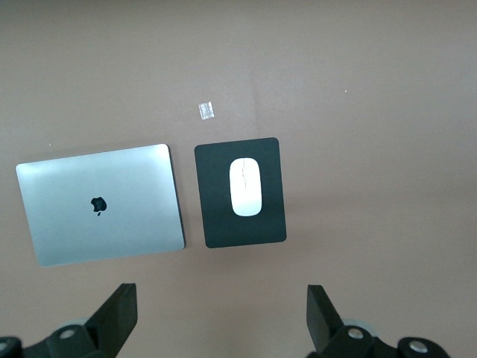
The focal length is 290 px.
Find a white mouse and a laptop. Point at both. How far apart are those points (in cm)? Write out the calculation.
White mouse: at (246, 184), depth ≈ 56.6 cm
Laptop: at (100, 205), depth ≈ 56.9 cm
Gap across the image ≈ 29.2 cm
Depth gap = 56.9 - 56.6 = 0.3 cm
Distance = √(gap across the image² + depth gap²) = √(29.2² + 0.3²) = 29.2 cm
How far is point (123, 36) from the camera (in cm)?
53.3
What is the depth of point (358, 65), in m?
0.533
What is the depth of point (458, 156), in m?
0.552
